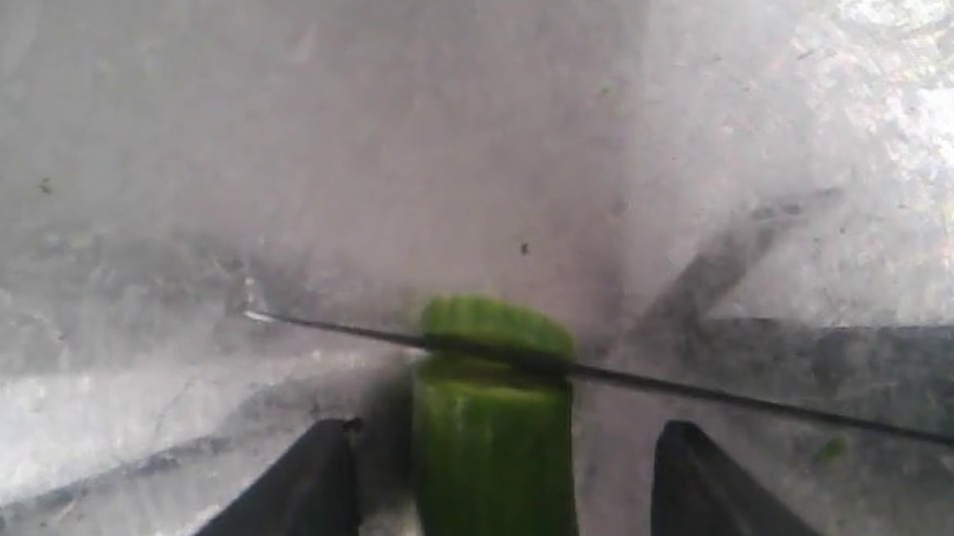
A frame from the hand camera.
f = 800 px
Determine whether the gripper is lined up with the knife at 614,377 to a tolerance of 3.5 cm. Yes
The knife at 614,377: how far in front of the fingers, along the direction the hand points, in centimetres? About 2.6 cm
